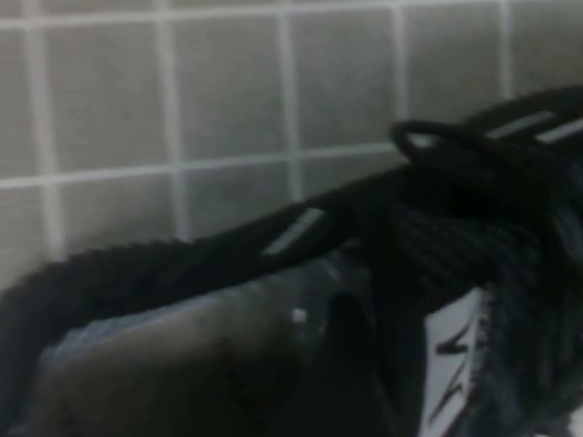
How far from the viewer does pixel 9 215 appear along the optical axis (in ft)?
0.626

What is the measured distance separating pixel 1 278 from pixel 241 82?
0.326 feet

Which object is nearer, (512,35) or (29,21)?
(29,21)

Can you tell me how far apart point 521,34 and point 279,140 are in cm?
9.6

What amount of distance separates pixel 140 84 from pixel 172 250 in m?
0.055

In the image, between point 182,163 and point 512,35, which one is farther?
point 512,35

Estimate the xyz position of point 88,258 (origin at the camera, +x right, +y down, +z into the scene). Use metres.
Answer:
(-0.066, 0.013, 0.196)

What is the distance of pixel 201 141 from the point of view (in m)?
0.202

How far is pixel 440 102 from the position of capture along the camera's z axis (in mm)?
218

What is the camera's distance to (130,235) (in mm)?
199

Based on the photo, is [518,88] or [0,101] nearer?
[0,101]

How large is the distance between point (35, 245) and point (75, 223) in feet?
0.045

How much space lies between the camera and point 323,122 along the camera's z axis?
210 mm

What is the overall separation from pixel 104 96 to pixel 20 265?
6.0 centimetres

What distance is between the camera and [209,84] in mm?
202

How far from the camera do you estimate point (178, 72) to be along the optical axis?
0.199 meters

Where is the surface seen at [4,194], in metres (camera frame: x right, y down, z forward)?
(-0.090, -0.007, 0.190)

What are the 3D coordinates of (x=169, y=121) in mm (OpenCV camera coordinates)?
(-40, -32, 200)

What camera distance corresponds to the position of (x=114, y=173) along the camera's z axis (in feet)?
0.646

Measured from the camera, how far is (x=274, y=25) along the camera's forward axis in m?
0.205

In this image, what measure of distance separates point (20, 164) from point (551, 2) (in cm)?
19.2
